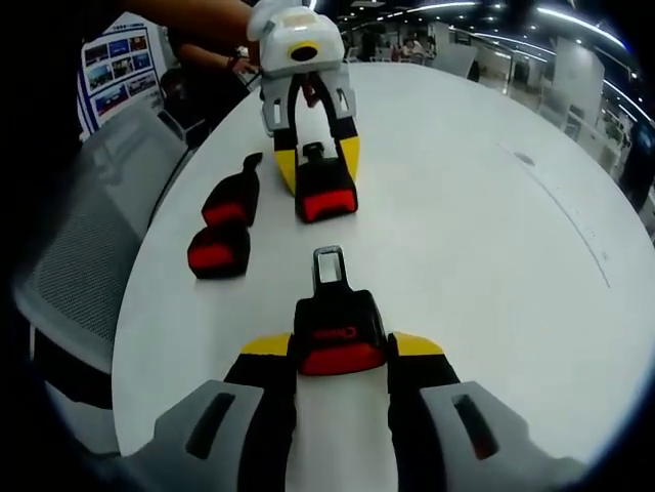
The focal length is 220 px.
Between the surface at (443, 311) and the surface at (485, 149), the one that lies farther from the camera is the surface at (485, 149).
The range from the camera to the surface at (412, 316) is 13.3 centimetres.
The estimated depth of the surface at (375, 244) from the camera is 17.4 centimetres.
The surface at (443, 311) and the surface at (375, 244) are 7.6 centimetres apart.
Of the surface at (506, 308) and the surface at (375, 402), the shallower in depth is the surface at (375, 402).
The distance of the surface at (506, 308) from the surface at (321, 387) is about 14.5 centimetres.
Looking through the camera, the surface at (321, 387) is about 10.9 centimetres away.
